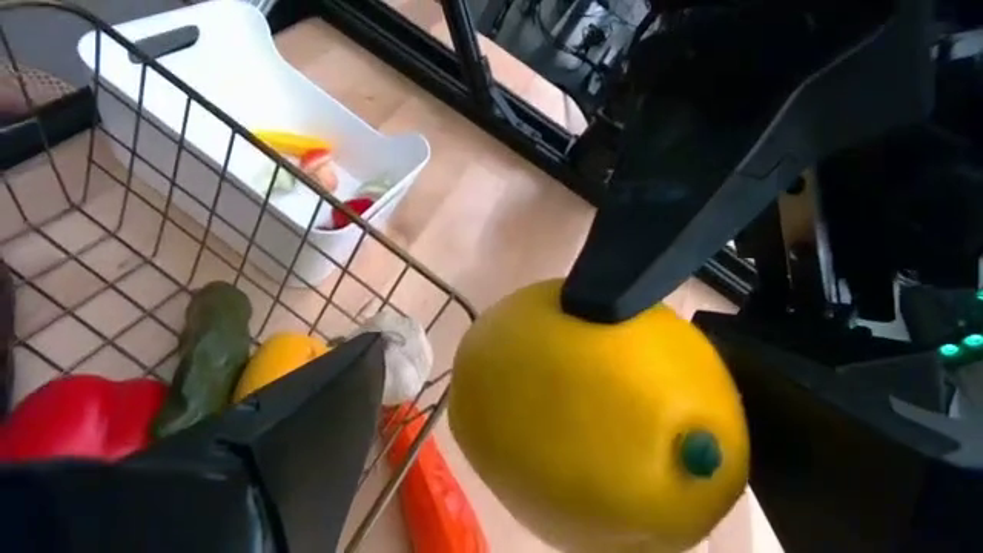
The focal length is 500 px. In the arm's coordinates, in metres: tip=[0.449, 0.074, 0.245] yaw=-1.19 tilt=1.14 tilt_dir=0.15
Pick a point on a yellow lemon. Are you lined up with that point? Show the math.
Yellow lemon: at (598, 407)
Going straight down, the gripper lands at: (538, 361)
Error right in the picture ≈ -0.003 m
Error up in the picture ≈ -0.021 m
Picture right, in the arm's axes = (cos(yaw), sin(yaw)) = (cos(-1.19), sin(-1.19)) = (0.372, -0.928)
Picture up, in the arm's axes = (-sin(yaw), cos(yaw)) = (0.928, 0.372)
Move = error right × picture right + error up × picture up = -0.003 × (0.372, -0.928) + (-0.021) × (0.928, 0.372) = (-0.021, -0.005) m
Target = tip + move = (0.449, 0.074) + (-0.021, -0.005) = (0.428, 0.069) m
Distance to move = √((-0.021)² + (-0.005)²) = 0.022 m
Lined up (within 0.02 m)? 0.022 ≥ 0.02, so no
